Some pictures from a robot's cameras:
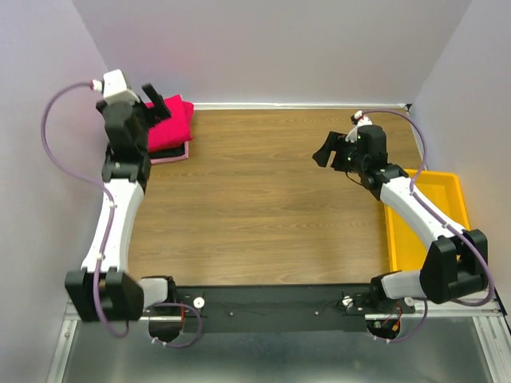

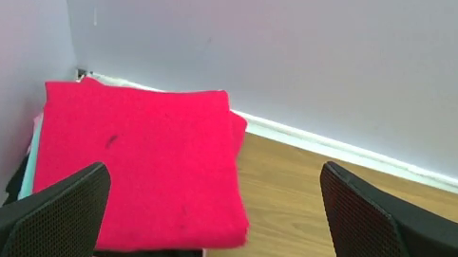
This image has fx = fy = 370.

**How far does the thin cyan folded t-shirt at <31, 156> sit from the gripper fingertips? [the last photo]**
349 millimetres

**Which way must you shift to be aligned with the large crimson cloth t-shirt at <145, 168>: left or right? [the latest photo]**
left

